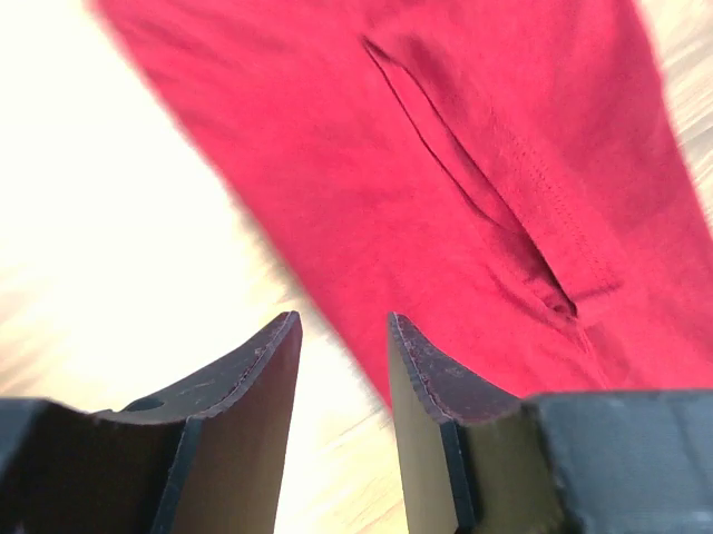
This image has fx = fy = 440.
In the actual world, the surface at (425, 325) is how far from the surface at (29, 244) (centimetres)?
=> 20.1 centimetres
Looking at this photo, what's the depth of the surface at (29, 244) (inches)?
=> 7.8 inches
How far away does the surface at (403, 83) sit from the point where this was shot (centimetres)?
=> 22.4 centimetres
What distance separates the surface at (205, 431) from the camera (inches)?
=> 2.5 inches
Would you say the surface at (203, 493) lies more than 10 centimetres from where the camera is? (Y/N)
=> N
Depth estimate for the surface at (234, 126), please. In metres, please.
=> 0.210 metres
